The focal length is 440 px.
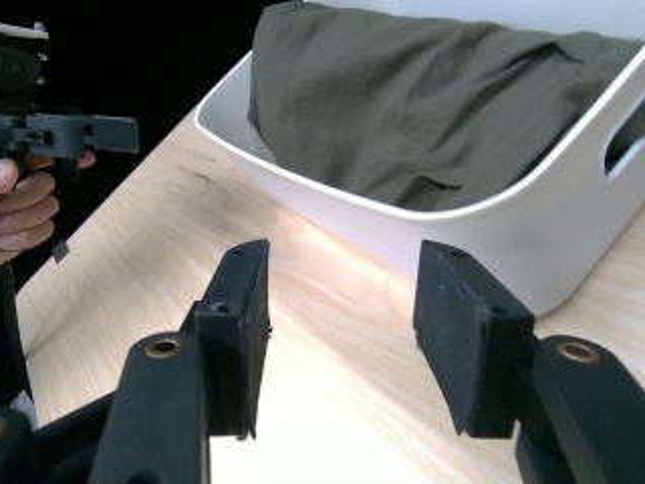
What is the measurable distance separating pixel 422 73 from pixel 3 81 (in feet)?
0.964

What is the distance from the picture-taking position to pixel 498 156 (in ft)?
0.611

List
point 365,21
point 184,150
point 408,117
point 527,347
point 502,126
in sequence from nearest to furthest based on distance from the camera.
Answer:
point 527,347 < point 502,126 < point 408,117 < point 365,21 < point 184,150

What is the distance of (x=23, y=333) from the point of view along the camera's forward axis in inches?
18.40

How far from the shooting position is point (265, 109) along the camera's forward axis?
1.066 ft

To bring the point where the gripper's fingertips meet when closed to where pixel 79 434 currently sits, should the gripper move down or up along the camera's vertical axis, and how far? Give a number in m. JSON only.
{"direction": "down", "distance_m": 0.021}

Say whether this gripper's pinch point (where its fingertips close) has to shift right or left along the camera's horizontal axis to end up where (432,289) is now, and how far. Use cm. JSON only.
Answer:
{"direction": "right", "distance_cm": 2.1}

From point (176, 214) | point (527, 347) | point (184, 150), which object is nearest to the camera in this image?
point (527, 347)

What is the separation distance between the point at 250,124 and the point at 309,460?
25.7 cm

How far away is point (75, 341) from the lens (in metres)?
0.401

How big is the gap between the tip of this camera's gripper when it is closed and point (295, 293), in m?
0.189

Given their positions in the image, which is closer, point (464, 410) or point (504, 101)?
point (464, 410)

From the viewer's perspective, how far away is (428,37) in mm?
278

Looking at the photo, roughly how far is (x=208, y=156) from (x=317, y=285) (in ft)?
0.903

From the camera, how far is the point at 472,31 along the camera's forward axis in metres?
0.275

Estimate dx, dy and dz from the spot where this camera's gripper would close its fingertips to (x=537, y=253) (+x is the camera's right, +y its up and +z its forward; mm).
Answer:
(78, 2, 57)

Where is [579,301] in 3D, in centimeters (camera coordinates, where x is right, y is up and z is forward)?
(11.7, -2.7, 20.6)

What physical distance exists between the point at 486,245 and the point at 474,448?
0.092m

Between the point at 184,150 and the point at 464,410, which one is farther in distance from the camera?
the point at 184,150

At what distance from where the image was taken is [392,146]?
26.3 centimetres

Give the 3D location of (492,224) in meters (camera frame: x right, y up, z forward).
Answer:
(0.057, 0.006, 0.150)

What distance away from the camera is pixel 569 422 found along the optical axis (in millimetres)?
57

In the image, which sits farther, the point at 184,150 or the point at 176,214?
the point at 184,150

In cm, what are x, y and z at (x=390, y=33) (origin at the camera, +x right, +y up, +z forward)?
(4.4, 13.8, 29.2)

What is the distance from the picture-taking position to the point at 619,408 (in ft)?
0.188

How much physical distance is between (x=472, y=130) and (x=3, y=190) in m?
0.290

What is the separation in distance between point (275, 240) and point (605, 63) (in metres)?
0.231
